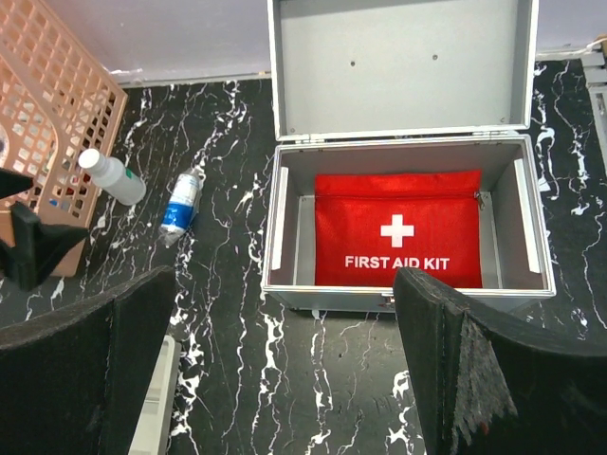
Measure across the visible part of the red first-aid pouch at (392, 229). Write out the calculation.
Physical size ≈ 18.1 cm
Opposite edges: (316, 229), (478, 229)
Apparent size = 478 - 316 = 162 px
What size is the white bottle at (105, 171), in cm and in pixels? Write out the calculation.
Physical size ≈ 10.0 cm
Opposite edges: (83, 153), (140, 199)
Apparent size = √((140 - 83)² + (199 - 153)²) = 73 px
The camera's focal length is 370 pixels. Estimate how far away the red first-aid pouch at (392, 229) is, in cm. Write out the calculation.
Depth = focal length × physical size / apparent size = 370 × 18.1 / 162 = 41.3 cm
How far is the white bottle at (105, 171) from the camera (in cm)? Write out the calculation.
Depth = focal length × physical size / apparent size = 370 × 10.0 / 73 = 50.7 cm
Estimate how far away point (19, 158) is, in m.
0.53
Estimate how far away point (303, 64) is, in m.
0.41
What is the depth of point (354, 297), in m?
0.36
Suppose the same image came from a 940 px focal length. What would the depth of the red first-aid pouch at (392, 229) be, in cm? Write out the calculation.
Depth = focal length × physical size / apparent size = 940 × 18.1 / 162 = 105.0 cm
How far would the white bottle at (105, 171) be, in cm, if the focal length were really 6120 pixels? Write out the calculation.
Depth = focal length × physical size / apparent size = 6120 × 10.0 / 73 = 838.4 cm
